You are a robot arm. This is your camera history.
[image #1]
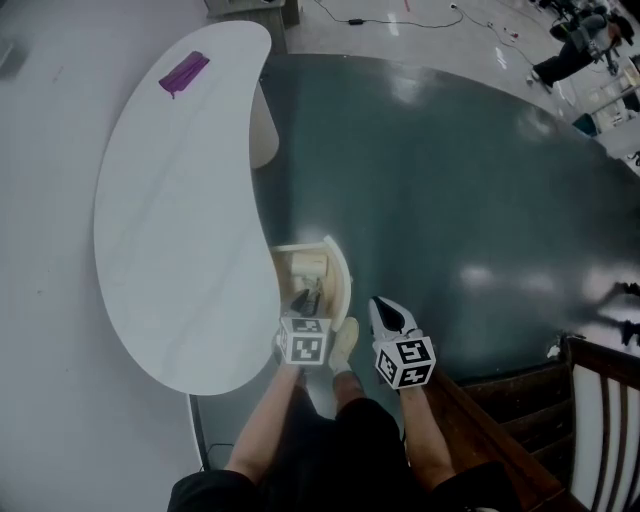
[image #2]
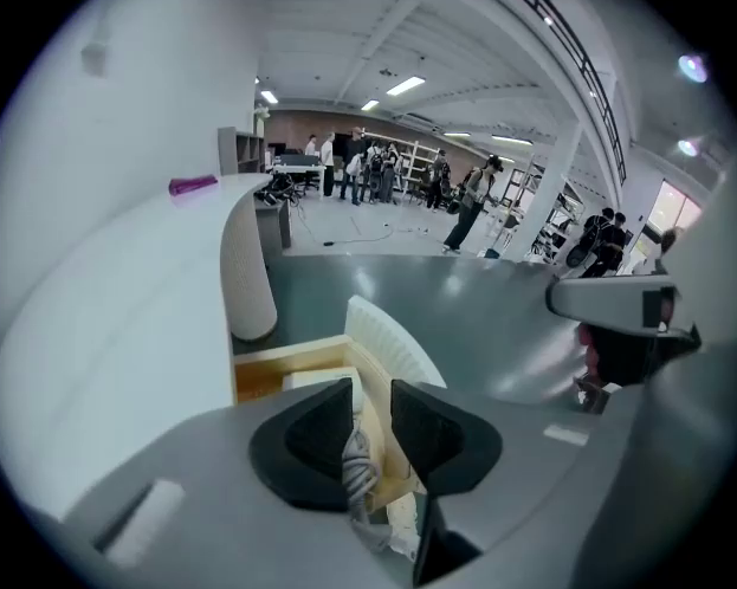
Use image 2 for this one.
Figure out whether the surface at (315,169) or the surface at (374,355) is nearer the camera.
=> the surface at (374,355)
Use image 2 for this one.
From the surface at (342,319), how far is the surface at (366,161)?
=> 4.3 meters
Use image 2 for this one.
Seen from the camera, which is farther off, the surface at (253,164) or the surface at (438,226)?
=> the surface at (438,226)
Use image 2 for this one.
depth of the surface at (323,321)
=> 1.1 meters
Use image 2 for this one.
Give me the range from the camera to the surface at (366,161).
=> 3.7 meters
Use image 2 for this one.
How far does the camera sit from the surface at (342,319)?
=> 1.1 meters
